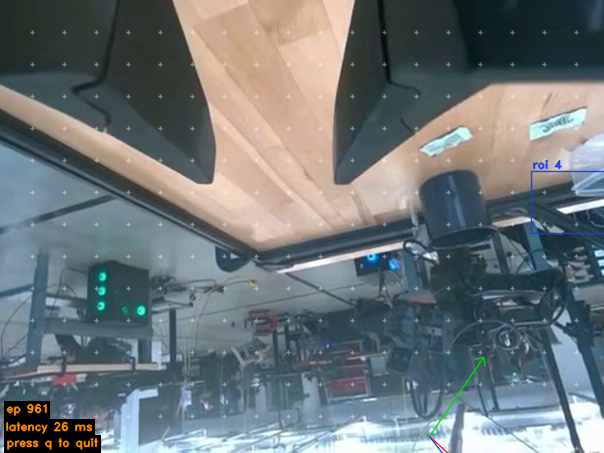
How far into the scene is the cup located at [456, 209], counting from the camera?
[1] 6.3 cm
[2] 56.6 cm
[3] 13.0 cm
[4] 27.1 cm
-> 2
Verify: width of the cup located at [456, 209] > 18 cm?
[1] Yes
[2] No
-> 2
